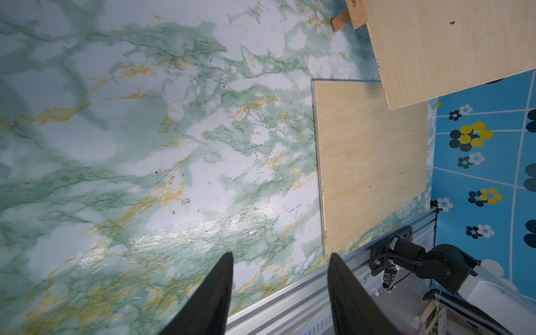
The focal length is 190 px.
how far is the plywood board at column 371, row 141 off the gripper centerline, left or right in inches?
8.1 in right.

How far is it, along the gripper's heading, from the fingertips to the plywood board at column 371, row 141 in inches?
Approximately 12.5 in.

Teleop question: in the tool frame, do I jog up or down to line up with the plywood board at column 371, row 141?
Down.

